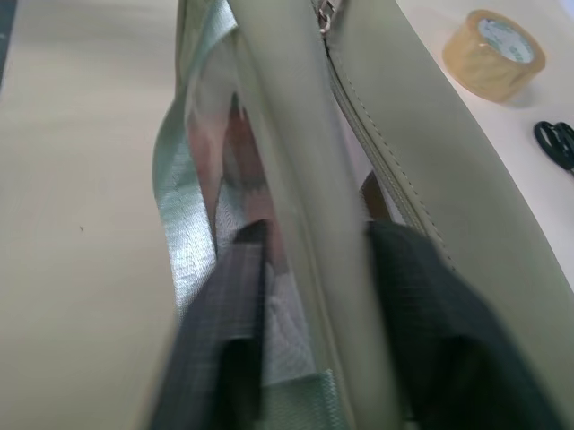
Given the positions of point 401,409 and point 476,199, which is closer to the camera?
point 401,409

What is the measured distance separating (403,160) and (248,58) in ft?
0.166

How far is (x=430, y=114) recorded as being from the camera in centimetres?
10.8

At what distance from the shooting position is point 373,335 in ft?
0.228

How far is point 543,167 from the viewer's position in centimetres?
36.2

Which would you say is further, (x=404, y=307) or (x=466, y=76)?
(x=466, y=76)

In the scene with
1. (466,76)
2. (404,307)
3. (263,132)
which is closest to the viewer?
(404,307)

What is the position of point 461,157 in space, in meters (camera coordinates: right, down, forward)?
(0.053, -0.017, 0.103)

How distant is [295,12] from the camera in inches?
3.71

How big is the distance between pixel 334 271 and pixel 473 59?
0.392 metres

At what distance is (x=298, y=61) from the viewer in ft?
0.293

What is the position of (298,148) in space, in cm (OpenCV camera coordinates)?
(0.4, -1.6, 8.4)

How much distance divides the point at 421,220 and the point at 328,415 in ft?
0.178

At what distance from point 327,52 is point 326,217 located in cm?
5.4

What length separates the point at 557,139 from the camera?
1.240ft

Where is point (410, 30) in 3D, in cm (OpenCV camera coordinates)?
(4.3, -6.2, 11.9)

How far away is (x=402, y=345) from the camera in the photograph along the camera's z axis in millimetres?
65

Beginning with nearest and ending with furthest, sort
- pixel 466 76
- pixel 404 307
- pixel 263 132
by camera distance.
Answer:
1. pixel 404 307
2. pixel 263 132
3. pixel 466 76

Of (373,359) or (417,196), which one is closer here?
(373,359)

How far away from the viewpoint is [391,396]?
0.218 feet

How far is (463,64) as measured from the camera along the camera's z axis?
378 millimetres

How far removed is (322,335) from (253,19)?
80 mm

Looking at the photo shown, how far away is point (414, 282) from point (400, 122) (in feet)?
0.184
